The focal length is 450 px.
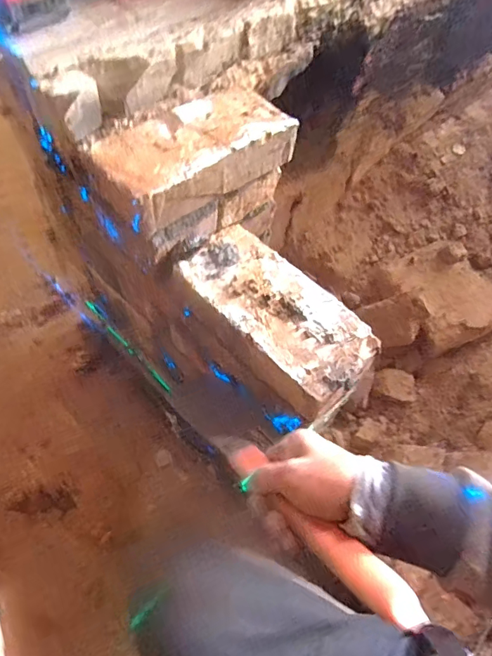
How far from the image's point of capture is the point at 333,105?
0.914 metres

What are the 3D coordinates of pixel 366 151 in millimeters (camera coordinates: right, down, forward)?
(283, -415, 1070)

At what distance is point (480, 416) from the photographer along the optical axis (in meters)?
0.941

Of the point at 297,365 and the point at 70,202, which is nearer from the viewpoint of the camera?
the point at 297,365

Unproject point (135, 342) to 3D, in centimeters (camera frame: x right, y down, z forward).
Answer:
(-19.7, 2.7, 81.2)

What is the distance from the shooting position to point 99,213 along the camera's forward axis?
22.13 inches

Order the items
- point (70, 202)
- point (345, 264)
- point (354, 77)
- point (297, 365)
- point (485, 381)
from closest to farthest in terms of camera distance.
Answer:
point (297, 365), point (70, 202), point (354, 77), point (485, 381), point (345, 264)

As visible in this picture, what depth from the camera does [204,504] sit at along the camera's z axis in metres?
0.815

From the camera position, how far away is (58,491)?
2.684 ft

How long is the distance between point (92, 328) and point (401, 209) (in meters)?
0.794

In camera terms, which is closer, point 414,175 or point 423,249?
point 423,249

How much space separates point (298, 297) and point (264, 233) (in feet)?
0.813

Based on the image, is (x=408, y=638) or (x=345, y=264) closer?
(x=408, y=638)

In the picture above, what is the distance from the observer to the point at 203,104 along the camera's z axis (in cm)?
56.0

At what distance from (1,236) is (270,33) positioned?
0.827 m

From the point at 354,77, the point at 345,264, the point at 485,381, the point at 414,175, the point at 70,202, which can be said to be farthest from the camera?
the point at 414,175

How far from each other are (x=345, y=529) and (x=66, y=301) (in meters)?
0.880

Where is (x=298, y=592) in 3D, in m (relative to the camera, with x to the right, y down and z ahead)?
(0.061, 0.308, 0.528)

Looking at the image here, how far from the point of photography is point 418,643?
45.9cm

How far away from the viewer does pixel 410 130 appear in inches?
47.58

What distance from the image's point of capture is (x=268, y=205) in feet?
2.147

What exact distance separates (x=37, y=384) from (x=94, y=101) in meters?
0.629

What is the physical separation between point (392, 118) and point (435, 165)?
17.9 cm
